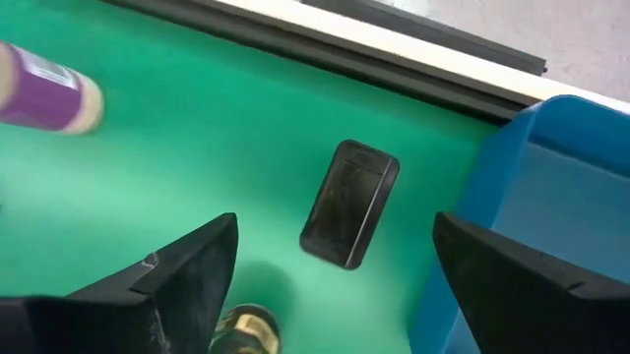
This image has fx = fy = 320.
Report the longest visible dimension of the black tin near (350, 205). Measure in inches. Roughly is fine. 2 inches
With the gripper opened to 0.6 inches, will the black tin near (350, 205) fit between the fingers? nope
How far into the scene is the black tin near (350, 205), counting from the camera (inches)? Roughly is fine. 6 inches
